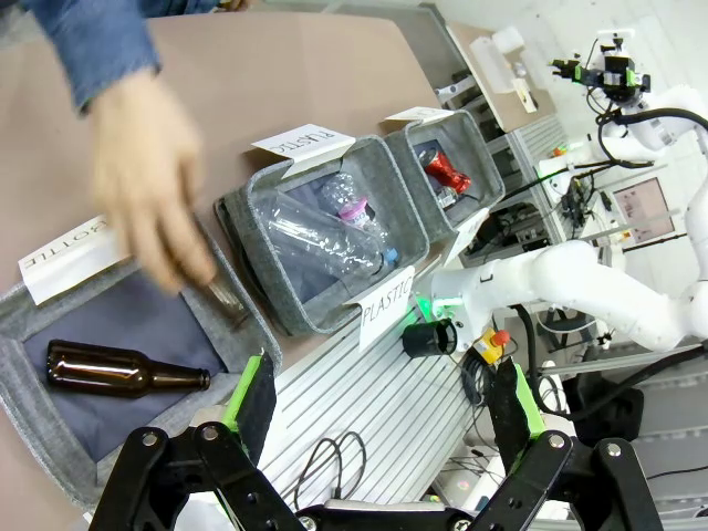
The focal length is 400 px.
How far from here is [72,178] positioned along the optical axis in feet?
1.095

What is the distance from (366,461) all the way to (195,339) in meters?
0.332

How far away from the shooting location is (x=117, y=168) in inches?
9.83

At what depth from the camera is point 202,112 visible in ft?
1.550

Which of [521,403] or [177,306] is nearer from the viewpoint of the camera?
[521,403]

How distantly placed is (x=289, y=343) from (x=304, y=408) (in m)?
0.100

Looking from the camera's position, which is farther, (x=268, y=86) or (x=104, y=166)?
(x=268, y=86)

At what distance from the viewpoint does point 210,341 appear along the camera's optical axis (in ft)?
1.447

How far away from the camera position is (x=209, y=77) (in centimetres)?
49.1

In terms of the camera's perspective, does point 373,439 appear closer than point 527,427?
No

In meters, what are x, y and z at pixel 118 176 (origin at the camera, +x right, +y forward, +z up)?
(-0.181, 0.252, 0.082)

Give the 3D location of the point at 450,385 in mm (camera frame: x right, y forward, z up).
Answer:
(177, 768, -198)

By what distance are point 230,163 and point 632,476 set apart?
1.703ft

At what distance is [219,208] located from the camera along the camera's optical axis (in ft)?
1.529

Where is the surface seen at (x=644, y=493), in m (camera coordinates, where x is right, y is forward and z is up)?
(0.070, 0.072, -0.051)

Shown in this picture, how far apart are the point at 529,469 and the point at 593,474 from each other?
2.3 centimetres

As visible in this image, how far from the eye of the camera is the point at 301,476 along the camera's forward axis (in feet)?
1.668

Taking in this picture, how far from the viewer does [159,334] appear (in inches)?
15.99

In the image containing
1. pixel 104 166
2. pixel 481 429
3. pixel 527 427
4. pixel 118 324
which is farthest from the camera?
pixel 481 429

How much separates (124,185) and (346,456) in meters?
0.481

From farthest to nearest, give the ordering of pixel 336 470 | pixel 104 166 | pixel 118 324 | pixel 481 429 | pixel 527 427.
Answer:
pixel 481 429 → pixel 336 470 → pixel 118 324 → pixel 104 166 → pixel 527 427

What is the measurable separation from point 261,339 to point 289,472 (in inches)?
8.18

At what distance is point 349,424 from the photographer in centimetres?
58.7
